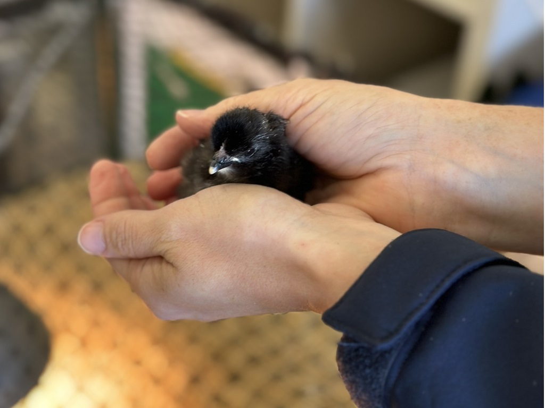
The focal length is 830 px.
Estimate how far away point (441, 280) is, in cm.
30.7
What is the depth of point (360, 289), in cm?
31.3
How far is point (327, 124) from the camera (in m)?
0.412
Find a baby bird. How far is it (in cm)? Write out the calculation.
Pixel: (247, 155)
Opposite edges: (184, 156), (310, 162)
Apparent span = sqrt((310 - 184)**2 + (162 - 156)**2) = 126 px
Physical span ~ 6.3 cm
Distance from the camera = focal length * physical span / apparent span = 830 * 6.3 / 126 = 41.5 cm
